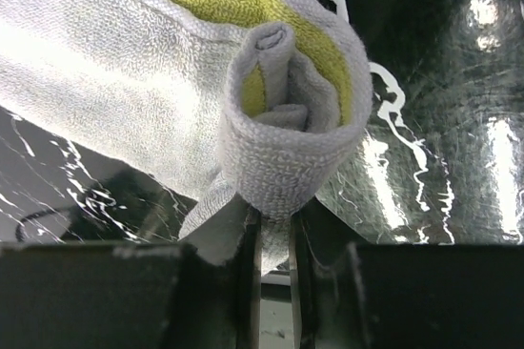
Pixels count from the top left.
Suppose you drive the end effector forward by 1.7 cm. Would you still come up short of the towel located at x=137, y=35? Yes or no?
Yes
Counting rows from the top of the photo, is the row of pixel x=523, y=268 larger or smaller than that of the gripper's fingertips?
Larger
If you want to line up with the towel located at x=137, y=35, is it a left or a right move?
Left
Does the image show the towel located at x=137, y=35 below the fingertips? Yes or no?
No
